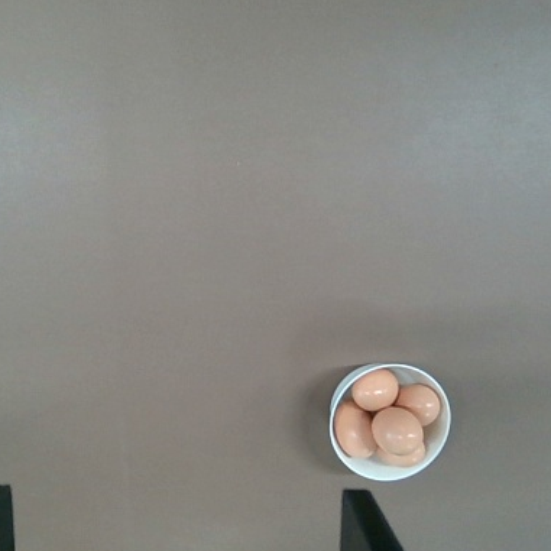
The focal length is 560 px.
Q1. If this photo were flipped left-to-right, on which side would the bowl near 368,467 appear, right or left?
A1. Left.

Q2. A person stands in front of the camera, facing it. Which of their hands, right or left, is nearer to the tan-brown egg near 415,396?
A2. Left.

